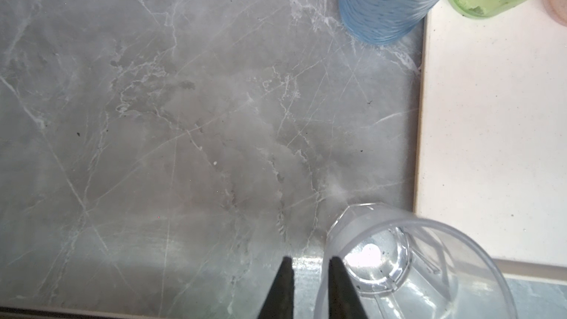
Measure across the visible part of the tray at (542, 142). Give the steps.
Physical span ~ 17.5 cm
Edge pixels: (543, 265), (558, 24)
Apparent span = sqrt((558 - 543)**2 + (265 - 24)**2) = 241 px
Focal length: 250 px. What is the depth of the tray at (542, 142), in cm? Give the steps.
Distance from the camera = focal length * physical span / apparent span = 250 * 17.5 / 241 = 18.2 cm
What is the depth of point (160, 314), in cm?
19.0
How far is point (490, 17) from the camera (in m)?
0.201
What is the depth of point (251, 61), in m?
0.205
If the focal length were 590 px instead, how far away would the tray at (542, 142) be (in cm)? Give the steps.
Distance from the camera = focal length * physical span / apparent span = 590 * 17.5 / 241 = 42.8 cm
